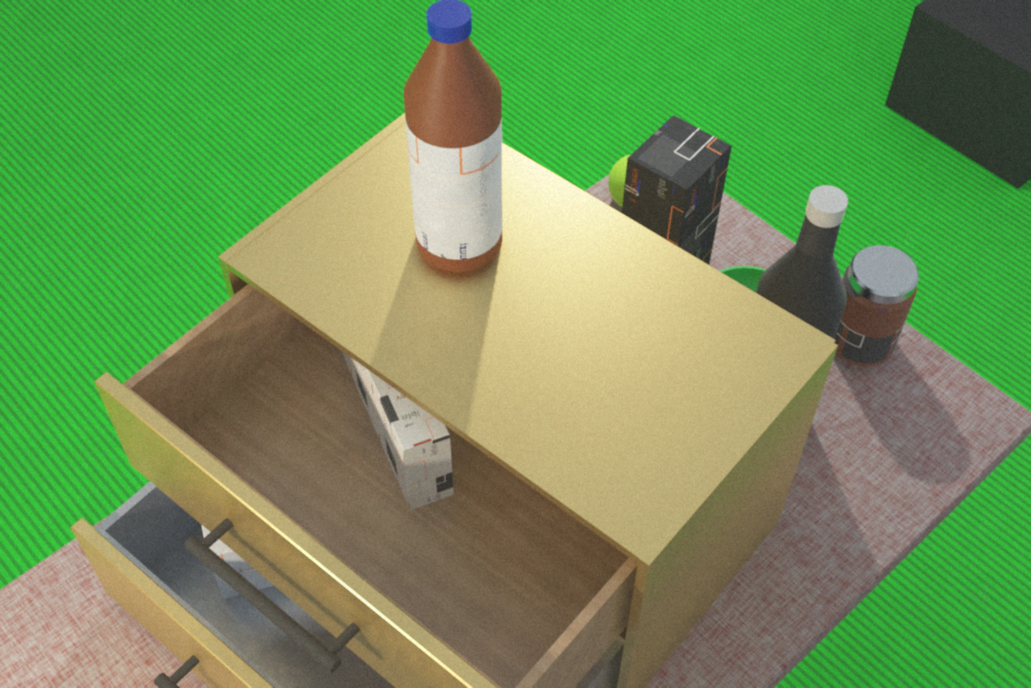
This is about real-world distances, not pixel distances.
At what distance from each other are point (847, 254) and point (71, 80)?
4.897 ft

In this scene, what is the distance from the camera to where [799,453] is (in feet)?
3.540

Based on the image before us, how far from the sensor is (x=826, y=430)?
1243mm

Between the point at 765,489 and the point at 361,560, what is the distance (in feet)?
1.082

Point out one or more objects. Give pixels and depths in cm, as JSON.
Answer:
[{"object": "jar", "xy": [875, 304], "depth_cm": 121.3}]

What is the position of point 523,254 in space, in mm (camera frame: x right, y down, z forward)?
(6, -71, 1022)

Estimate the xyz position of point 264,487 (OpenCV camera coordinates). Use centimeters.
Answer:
(-20.3, 11.6, 103.8)

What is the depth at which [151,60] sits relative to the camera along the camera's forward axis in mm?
2511

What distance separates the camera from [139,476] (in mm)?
1937

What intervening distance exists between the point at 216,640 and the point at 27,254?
142.5 cm

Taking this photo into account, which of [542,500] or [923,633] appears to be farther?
[923,633]

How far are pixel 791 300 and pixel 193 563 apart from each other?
0.570 meters

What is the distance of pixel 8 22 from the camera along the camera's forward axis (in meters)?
2.578

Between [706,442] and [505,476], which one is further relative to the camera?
[505,476]

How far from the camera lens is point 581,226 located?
3.414ft

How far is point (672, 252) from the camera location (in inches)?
40.32

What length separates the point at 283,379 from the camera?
3.621ft

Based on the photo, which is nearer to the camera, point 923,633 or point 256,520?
point 256,520
